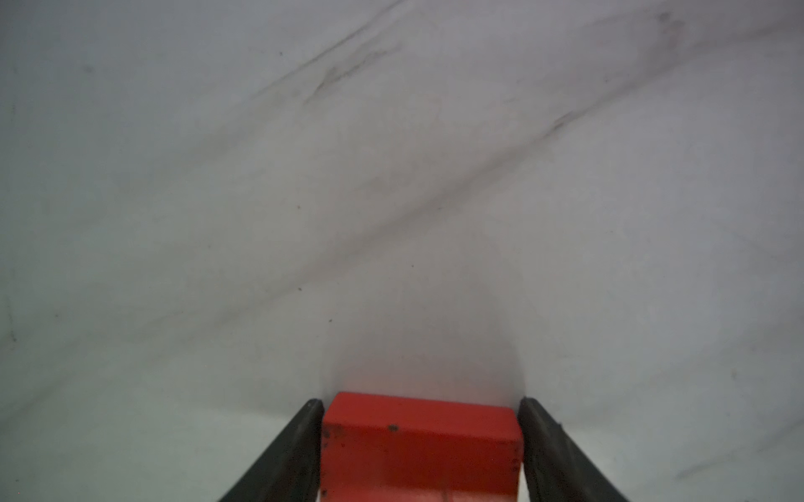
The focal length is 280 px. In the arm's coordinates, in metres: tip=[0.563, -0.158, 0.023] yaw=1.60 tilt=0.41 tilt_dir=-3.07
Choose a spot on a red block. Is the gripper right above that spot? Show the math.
Red block: at (420, 444)
Spot straight below the gripper: (415, 411)
Error right in the image ≈ 0.002 m
Error up in the image ≈ 0.001 m
Image right, in the arm's axes = (cos(yaw), sin(yaw)) = (cos(1.60), sin(1.60)) = (-0.029, 1.000)
Image up, in the arm's axes = (-sin(yaw), cos(yaw)) = (-1.000, -0.029)
Move = error right · image right + error up · image up = 0.002 · (-0.029, 1.000) + 0.001 · (-1.000, -0.029) = (-0.001, 0.002) m
Goal = tip + move = (0.563, -0.158) + (-0.001, 0.002) = (0.562, -0.156) m
Length of the move = √((-0.001)² + 0.002²) = 0.002 m
Lined up (within 0.02 m)? 0.002 < 0.02, so yes
